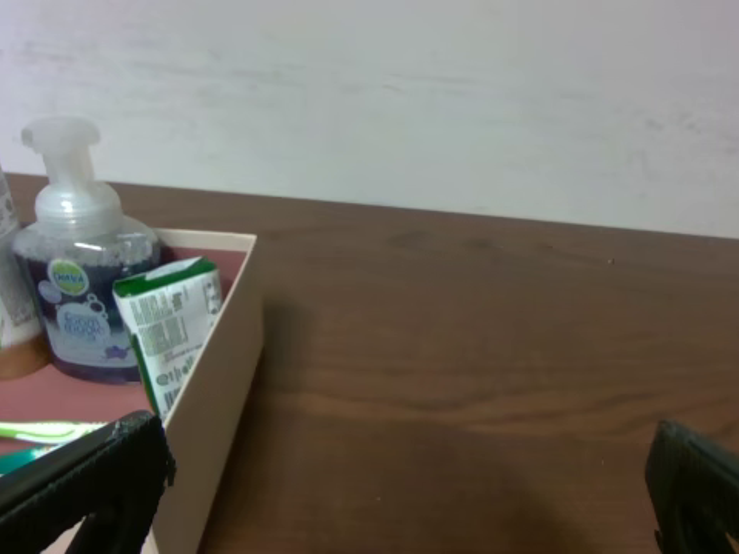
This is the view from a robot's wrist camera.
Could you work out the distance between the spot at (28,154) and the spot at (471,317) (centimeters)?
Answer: 56.1 cm
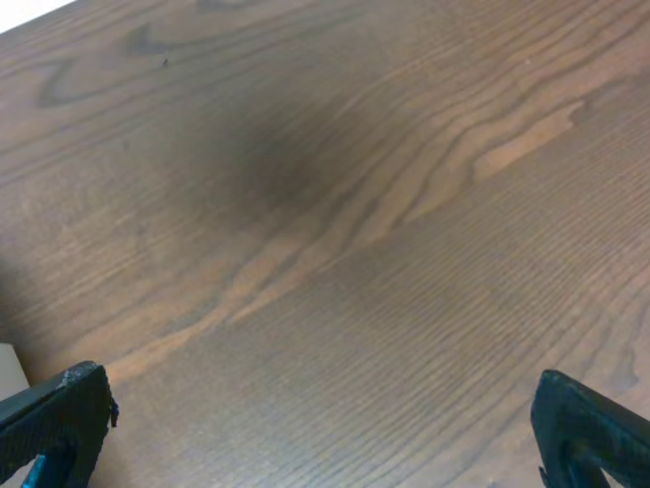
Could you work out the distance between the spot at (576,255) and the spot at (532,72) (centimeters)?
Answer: 16.8 cm
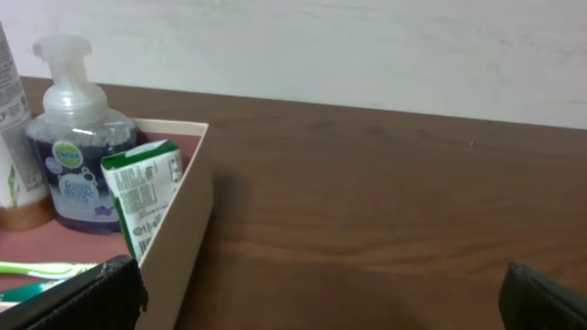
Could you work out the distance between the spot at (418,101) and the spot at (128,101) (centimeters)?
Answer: 45.4 cm
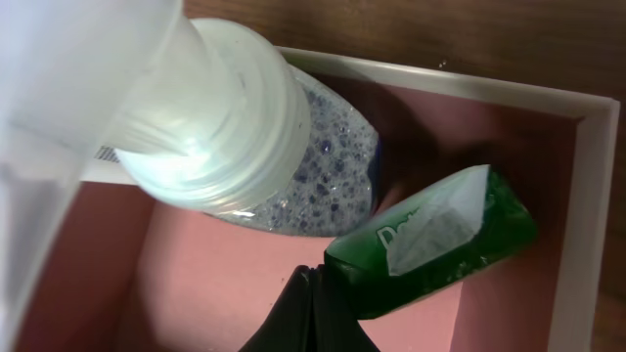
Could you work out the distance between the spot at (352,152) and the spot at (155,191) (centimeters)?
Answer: 4.8 cm
